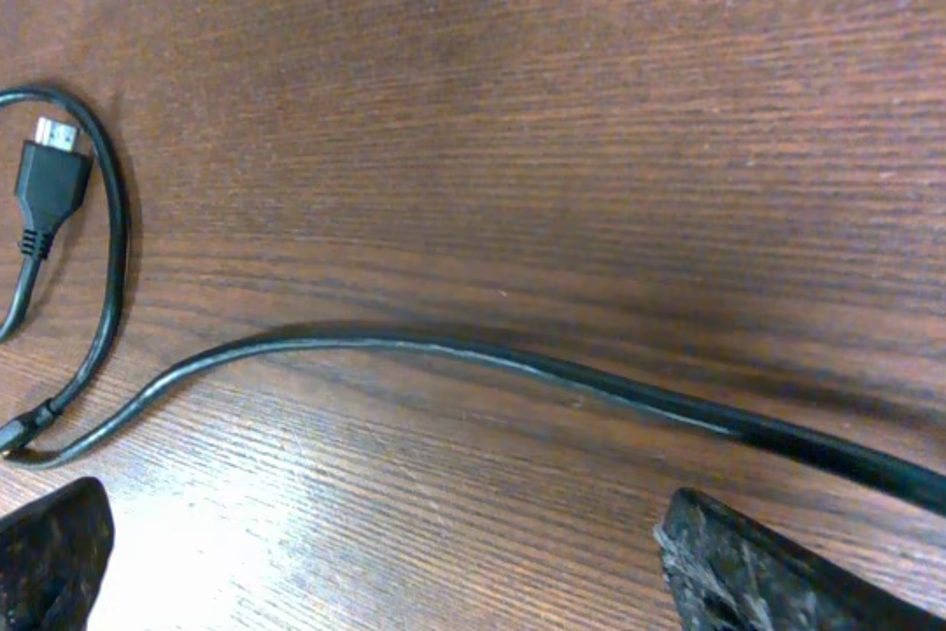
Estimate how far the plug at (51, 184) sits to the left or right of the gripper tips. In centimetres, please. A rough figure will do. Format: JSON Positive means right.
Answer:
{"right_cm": -13}
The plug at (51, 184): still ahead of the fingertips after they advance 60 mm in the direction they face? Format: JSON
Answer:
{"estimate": true}
